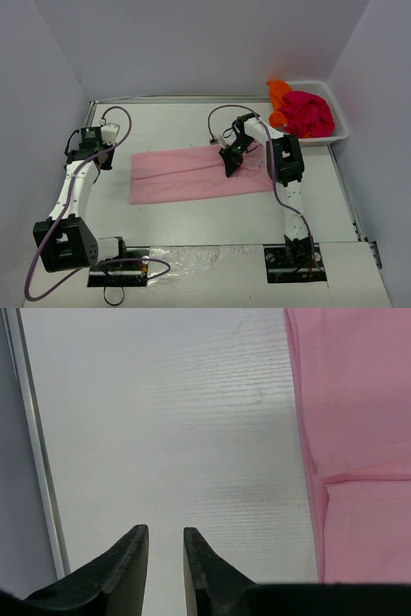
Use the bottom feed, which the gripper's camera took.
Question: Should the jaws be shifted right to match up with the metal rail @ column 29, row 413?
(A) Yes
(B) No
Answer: B

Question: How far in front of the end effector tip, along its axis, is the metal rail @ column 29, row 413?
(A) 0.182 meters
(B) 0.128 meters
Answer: A

